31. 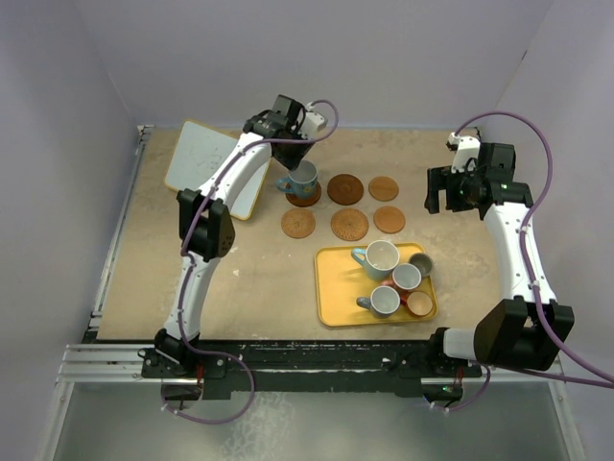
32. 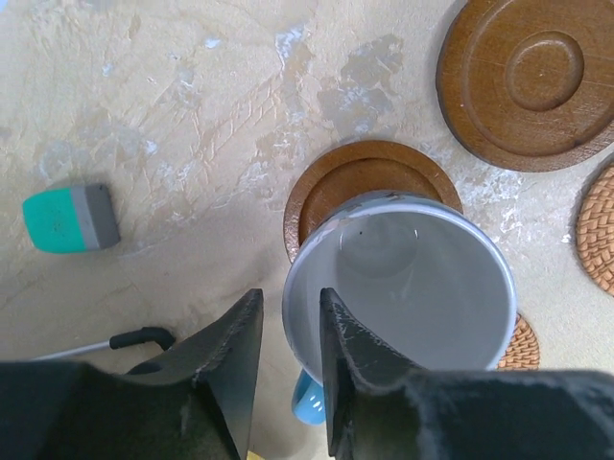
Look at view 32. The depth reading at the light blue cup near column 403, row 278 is 220 millimeters.
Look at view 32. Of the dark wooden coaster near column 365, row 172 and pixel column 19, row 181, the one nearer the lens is the dark wooden coaster near column 365, row 172.
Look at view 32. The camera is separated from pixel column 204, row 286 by 263 millimeters.
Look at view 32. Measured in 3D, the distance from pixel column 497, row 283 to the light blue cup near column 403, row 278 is 91 millimeters.
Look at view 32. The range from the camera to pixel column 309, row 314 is 149 millimeters.
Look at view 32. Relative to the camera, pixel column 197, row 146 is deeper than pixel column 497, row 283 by 109 millimeters.
